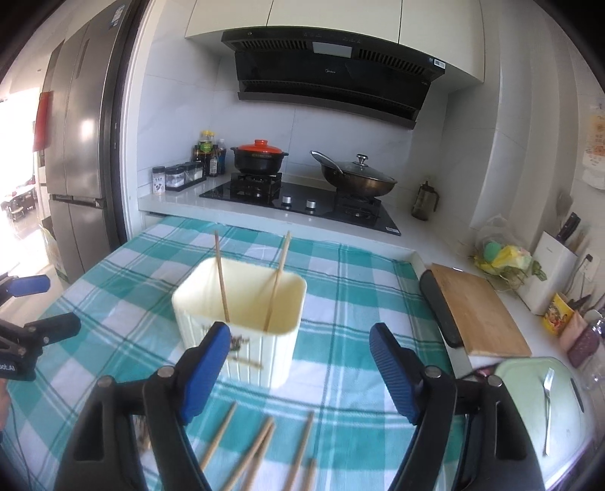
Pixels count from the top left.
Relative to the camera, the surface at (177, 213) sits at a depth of 0.739m.
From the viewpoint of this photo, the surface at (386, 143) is 1.020m away.
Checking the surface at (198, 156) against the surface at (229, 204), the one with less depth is the surface at (229, 204).
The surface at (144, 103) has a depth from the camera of 0.565m.
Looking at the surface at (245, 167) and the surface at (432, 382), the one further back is the surface at (245, 167).
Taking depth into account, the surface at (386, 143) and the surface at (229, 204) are 0.839m apart.
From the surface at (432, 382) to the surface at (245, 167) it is 0.954m.
